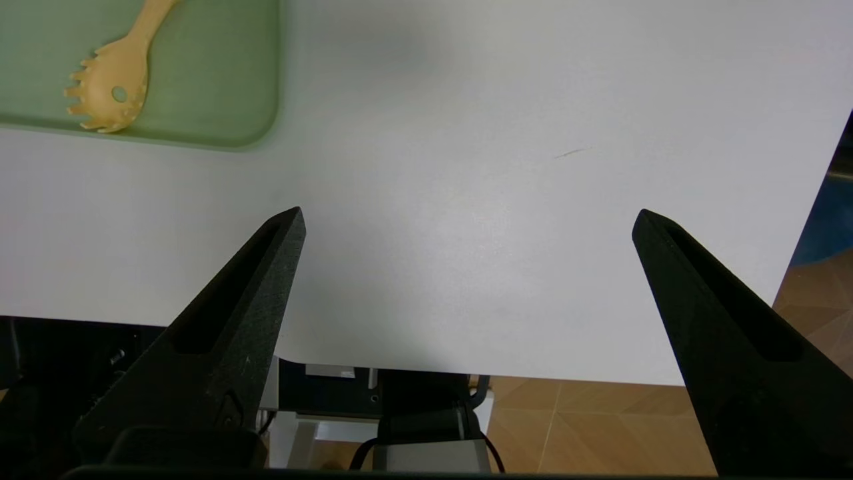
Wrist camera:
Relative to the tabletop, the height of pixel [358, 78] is 0.0 in.
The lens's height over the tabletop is 12.1 in.
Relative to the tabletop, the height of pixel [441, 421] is 0.9 in.
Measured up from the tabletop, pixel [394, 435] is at 1.3 in.
